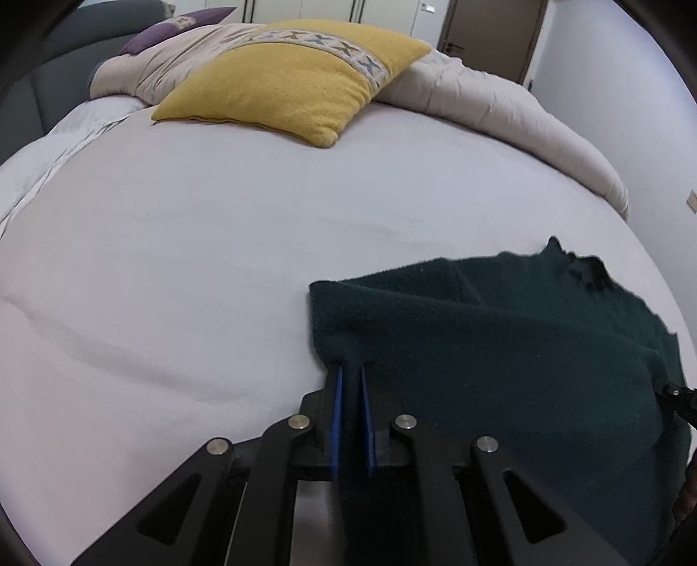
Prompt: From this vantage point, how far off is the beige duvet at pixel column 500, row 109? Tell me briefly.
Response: Maybe 41.7 cm.

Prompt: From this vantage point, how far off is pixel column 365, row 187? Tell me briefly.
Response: Maybe 22.7 cm.

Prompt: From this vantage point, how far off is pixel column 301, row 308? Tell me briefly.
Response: Maybe 14.2 cm.

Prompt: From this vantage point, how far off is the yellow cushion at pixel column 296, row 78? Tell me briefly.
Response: Maybe 26.6 cm.

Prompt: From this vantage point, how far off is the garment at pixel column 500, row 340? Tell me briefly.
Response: Maybe 13.2 cm.

